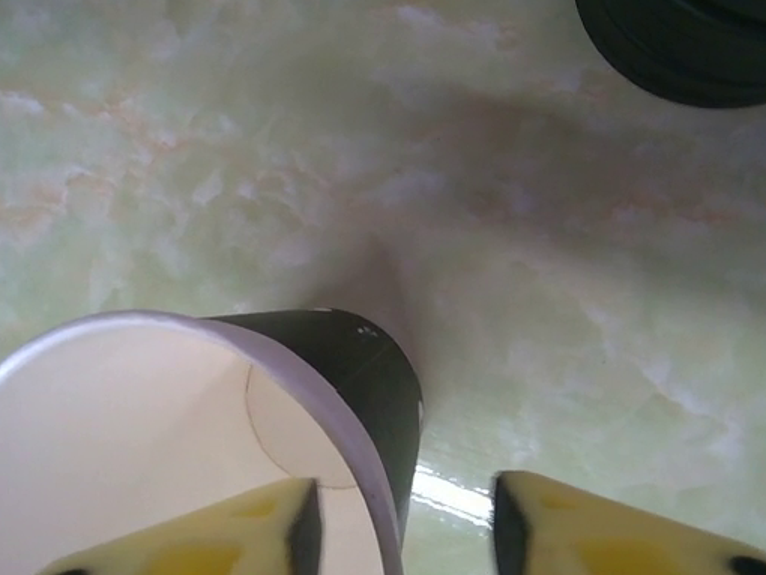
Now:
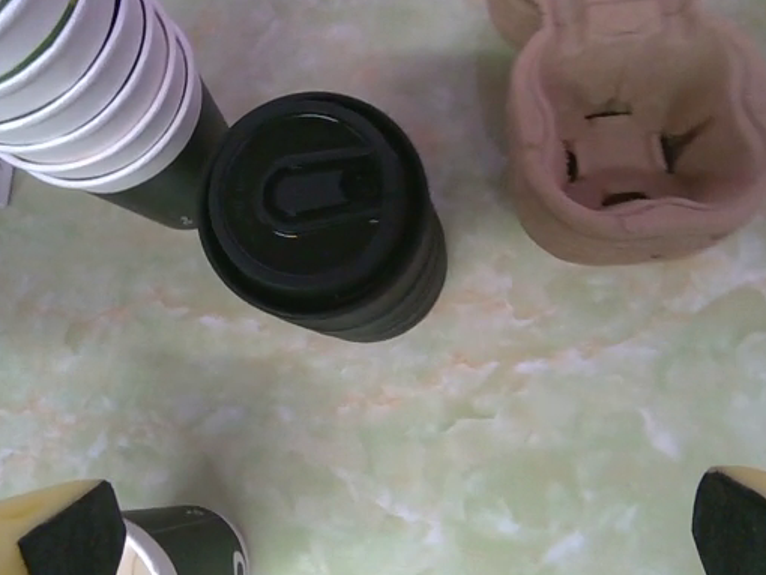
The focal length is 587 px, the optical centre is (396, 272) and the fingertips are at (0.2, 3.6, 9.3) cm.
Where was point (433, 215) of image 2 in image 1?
out of view
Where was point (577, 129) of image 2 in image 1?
out of view
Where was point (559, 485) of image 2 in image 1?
out of view
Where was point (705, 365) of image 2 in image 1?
out of view
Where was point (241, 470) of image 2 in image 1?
[430, 274]
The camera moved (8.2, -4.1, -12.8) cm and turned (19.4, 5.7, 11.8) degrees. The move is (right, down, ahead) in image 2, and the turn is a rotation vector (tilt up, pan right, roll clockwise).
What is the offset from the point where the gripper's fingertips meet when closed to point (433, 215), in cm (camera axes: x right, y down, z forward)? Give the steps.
Same point in image 1: out of view, so can't triangulate
Depth ~ 25.0 cm
Right of the camera = (x - centre x) * depth / focal length = (433 - 396) * 25.0 / 587 = 1.6 cm
Down from the camera = (y - centre y) * depth / focal length = (215 - 272) * 25.0 / 587 = -2.4 cm
Offset = (right, down, depth) - fingertips = (1.6, -2.4, 25.0) - (0.2, 3.6, 9.3) = (1.4, -6.0, 15.7) cm
Between the fingers? no
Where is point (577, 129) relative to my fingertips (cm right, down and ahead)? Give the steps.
Same point in image 1: out of view, so can't triangulate
Depth ~ 28.7 cm
Right of the camera = (x - centre x) * depth / focal length = (577 - 396) * 28.7 / 587 = 8.8 cm
Down from the camera = (y - centre y) * depth / focal length = (129 - 272) * 28.7 / 587 = -7.0 cm
Offset = (right, down, depth) - fingertips = (8.8, -7.0, 28.7) - (0.2, 3.6, 9.3) = (8.6, -10.6, 19.4) cm
Between the fingers? no
